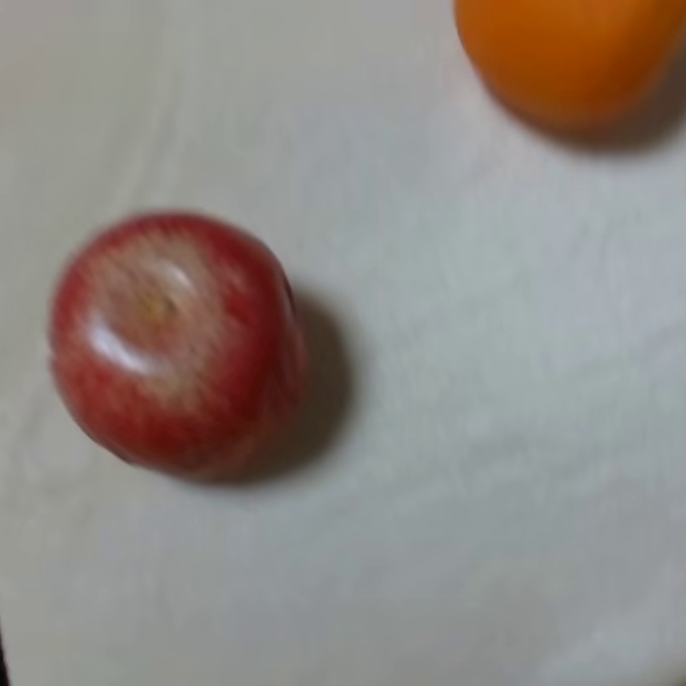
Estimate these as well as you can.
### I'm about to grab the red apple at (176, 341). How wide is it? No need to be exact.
0.07m

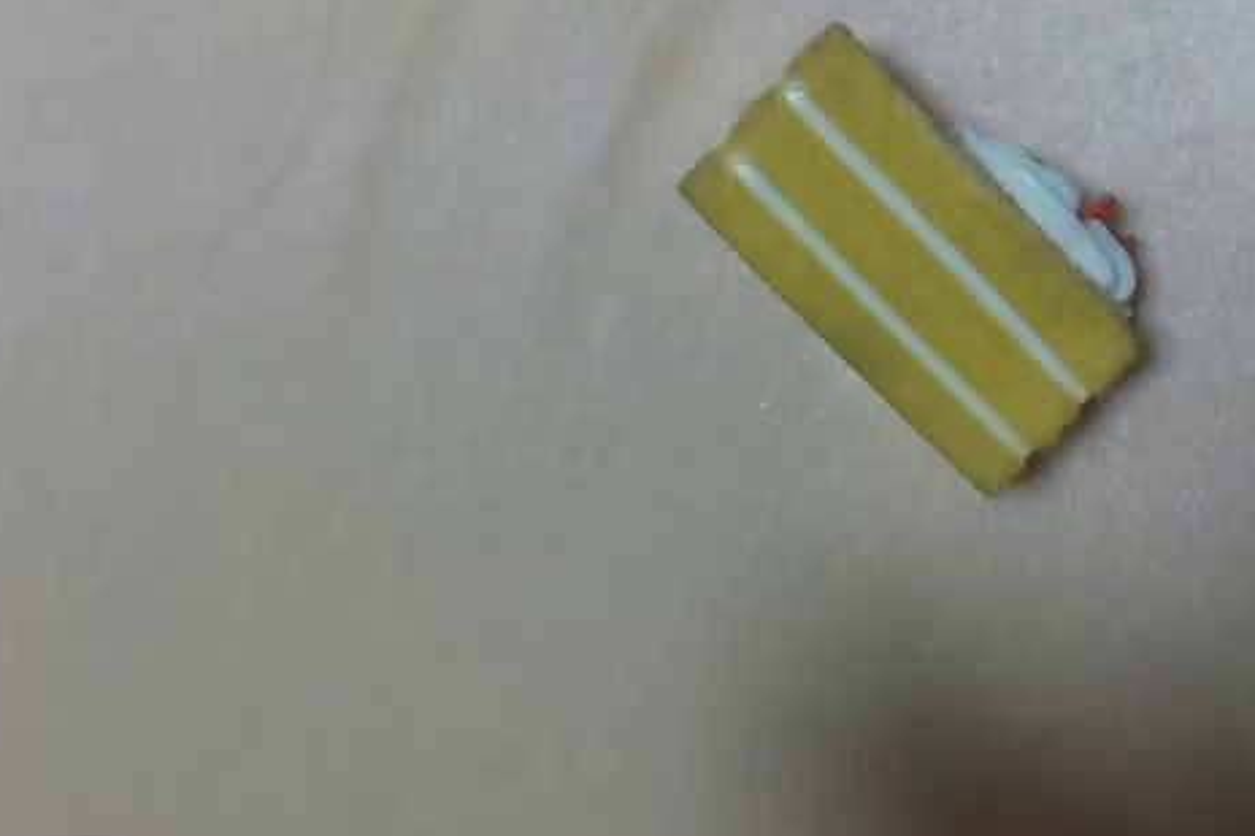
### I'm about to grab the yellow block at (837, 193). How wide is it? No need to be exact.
0.03m

